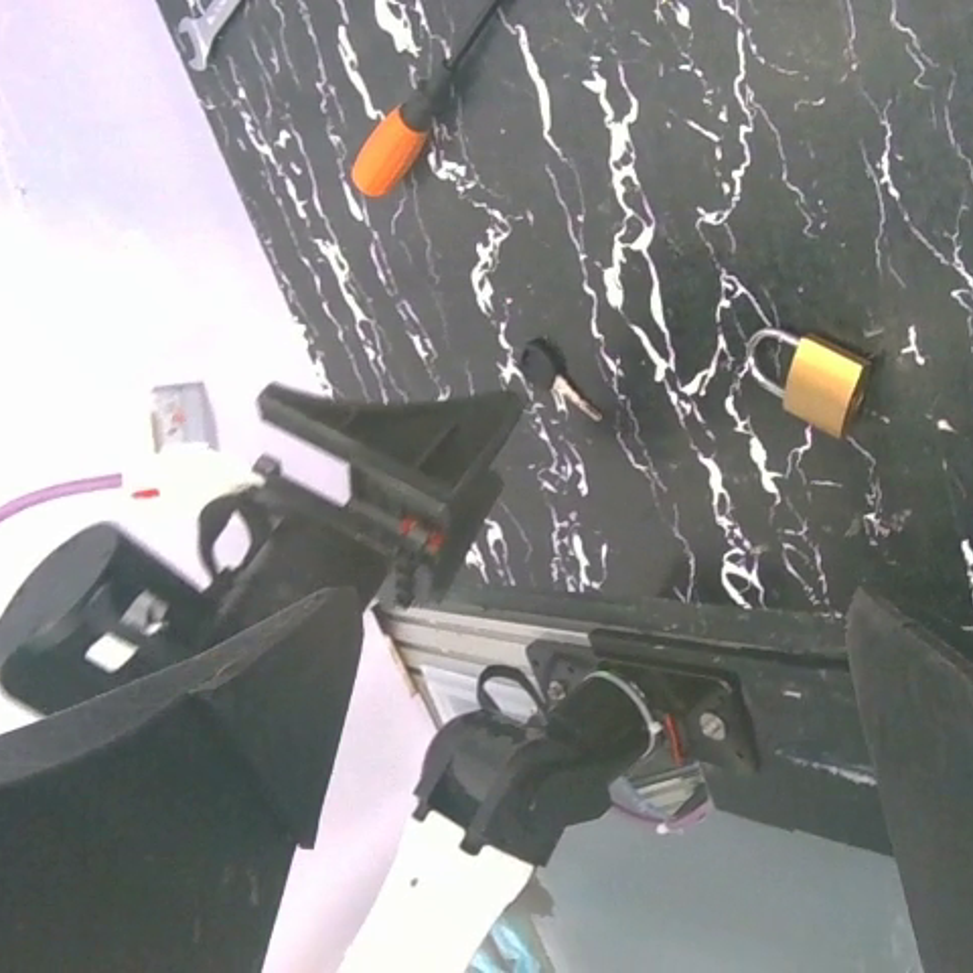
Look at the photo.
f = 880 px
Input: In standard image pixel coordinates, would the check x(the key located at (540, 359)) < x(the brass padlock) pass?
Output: yes
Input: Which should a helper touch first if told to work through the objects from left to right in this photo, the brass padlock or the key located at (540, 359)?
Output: the key
